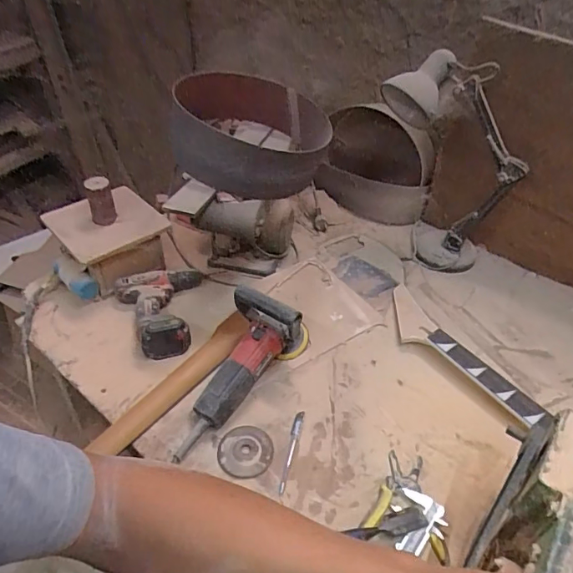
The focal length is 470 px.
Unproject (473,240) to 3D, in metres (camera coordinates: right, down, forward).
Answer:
(0.443, -0.110, 1.120)

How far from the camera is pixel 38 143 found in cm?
175.3

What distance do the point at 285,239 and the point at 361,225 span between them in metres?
0.241

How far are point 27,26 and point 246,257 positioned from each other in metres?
1.323

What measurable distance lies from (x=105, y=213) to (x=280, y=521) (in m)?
0.803

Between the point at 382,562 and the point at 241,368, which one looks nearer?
the point at 382,562

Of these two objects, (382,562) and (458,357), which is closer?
(382,562)

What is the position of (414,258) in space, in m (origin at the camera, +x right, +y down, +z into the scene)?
(0.303, -0.066, 1.116)

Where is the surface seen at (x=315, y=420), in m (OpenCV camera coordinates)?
(0.049, 0.228, 0.803)

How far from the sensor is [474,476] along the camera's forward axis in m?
0.738

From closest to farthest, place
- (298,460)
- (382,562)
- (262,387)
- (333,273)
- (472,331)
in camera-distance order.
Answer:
(382,562) < (298,460) < (262,387) < (472,331) < (333,273)

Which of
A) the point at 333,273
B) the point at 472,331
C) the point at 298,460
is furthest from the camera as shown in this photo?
the point at 333,273

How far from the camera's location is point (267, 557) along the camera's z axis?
1.037ft

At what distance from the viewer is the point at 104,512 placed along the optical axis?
32.5 cm

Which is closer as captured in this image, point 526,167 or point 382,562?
point 382,562

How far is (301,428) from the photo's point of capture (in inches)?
31.18

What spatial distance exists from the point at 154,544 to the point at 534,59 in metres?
0.921

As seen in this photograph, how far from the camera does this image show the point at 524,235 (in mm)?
1052

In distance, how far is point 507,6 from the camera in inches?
37.09

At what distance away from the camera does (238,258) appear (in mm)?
1058

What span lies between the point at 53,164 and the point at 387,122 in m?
1.364

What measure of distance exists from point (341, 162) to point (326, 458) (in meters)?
0.924

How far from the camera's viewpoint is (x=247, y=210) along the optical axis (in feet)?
2.724
